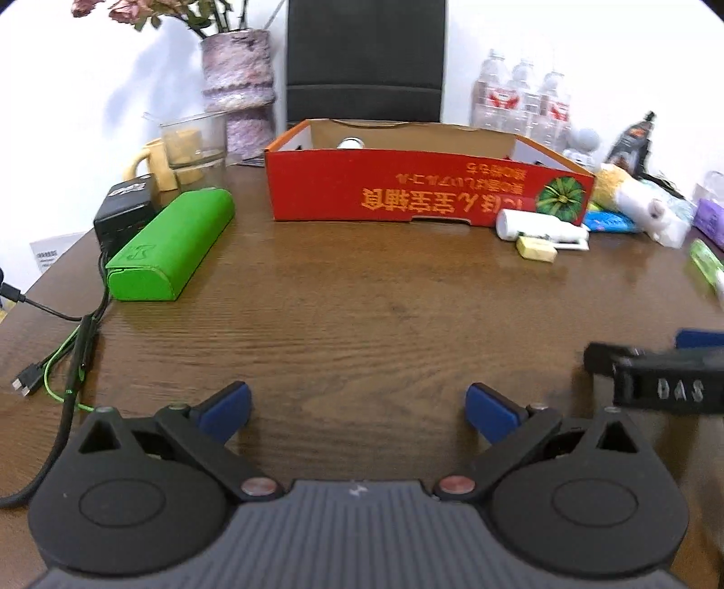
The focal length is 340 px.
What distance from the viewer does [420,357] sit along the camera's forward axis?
17.7cm

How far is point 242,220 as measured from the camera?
0.316 m

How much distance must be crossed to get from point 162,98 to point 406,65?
0.509 meters

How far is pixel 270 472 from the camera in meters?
0.125

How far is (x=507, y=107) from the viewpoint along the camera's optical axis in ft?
1.661

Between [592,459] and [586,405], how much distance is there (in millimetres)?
119

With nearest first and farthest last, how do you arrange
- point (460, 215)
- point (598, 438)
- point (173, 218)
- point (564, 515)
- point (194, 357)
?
point (564, 515) → point (598, 438) → point (194, 357) → point (173, 218) → point (460, 215)

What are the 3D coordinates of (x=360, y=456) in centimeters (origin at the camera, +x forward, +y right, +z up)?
(13.3, 0.0, -6.4)

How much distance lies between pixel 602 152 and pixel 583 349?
2.241ft

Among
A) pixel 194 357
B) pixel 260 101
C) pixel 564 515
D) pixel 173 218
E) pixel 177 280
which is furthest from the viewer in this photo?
pixel 260 101

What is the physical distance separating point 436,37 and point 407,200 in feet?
1.117

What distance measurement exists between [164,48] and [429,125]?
0.579 meters

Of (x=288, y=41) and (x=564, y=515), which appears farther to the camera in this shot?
(x=288, y=41)

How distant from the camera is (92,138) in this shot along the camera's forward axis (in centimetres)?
55.7

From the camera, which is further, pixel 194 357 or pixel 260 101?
pixel 260 101

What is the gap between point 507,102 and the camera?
50.0cm

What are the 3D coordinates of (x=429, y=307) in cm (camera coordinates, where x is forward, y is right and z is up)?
(21.0, 4.4, -0.2)

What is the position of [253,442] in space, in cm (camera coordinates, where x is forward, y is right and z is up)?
(13.6, -4.7, -6.1)

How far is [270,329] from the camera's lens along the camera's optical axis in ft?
0.636

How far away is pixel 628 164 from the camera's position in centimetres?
43.3

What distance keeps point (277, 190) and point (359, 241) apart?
0.299 feet

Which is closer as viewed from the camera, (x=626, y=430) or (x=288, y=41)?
(x=626, y=430)

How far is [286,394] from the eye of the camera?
0.157 m
